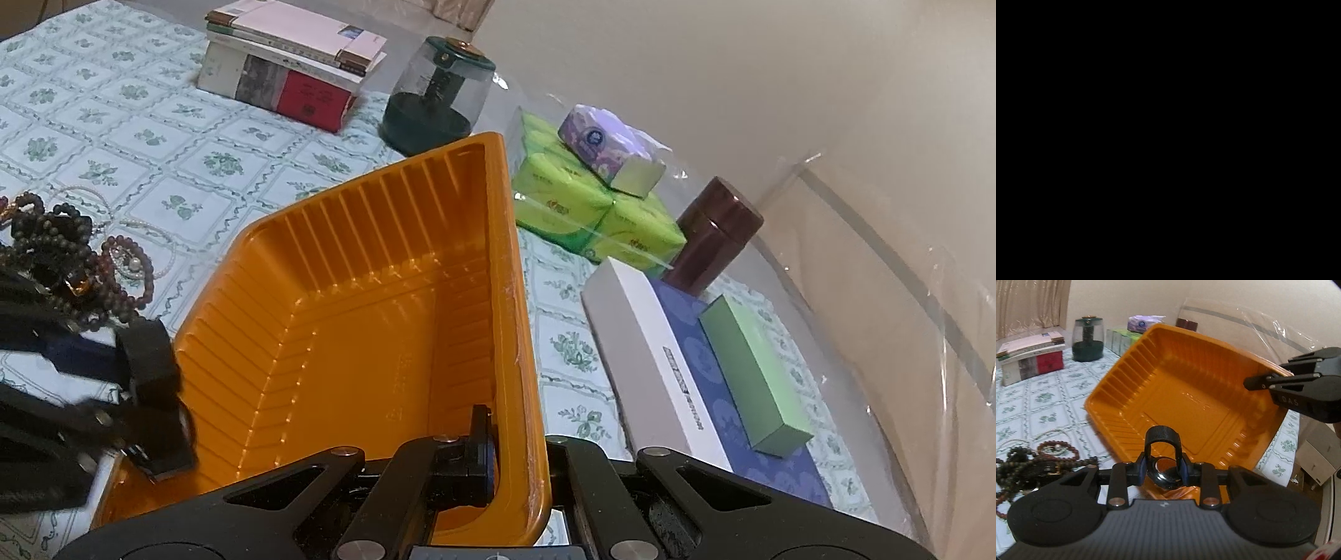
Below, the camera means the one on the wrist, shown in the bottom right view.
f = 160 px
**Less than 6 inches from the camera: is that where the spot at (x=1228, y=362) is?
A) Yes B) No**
B

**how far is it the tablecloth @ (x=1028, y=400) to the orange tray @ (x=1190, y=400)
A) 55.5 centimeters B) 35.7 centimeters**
B

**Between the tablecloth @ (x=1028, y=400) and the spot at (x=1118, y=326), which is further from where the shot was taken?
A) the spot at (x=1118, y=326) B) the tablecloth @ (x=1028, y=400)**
A

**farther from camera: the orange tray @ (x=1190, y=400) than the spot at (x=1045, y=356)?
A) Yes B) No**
B

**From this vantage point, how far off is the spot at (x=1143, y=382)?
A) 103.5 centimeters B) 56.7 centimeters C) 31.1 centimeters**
C

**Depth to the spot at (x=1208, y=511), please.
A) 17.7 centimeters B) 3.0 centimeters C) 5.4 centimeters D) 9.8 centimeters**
C

